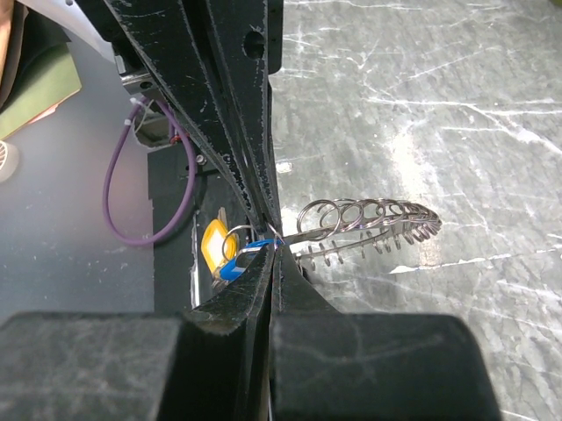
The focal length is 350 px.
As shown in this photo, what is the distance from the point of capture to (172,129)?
44.6 centimetres

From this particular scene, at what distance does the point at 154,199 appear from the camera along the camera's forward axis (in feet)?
1.397

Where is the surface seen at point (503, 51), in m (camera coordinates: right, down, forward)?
(0.235, -0.172, 0.371)

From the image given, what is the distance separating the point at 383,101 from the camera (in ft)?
1.283

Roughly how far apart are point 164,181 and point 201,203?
61 mm

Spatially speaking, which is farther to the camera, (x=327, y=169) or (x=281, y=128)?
(x=281, y=128)

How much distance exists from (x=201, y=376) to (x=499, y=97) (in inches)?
16.41

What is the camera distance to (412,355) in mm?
31

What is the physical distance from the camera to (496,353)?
0.298m

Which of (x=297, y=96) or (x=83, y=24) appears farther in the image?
(x=297, y=96)

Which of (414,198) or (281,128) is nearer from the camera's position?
(414,198)

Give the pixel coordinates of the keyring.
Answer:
(369, 218)

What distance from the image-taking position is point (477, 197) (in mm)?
337

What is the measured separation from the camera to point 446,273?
0.326m

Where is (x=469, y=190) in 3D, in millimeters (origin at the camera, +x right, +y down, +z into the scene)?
(181, -18, 341)

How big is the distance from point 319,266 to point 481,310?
15.4 cm

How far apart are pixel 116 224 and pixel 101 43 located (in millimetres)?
215

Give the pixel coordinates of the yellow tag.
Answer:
[212,241]

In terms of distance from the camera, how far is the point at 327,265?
0.355 metres
